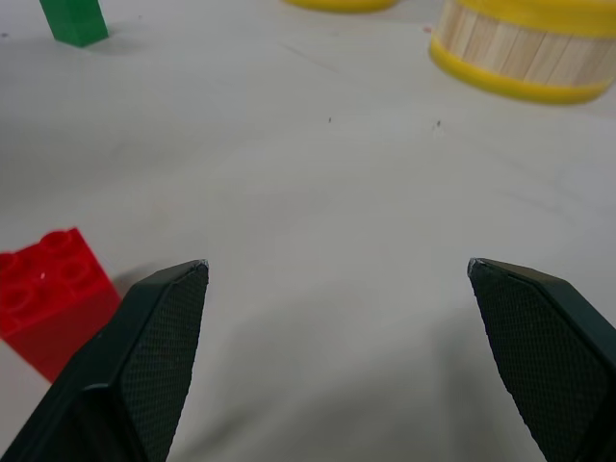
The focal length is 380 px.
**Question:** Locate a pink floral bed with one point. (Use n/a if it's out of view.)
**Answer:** n/a

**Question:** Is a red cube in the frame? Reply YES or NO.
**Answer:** YES

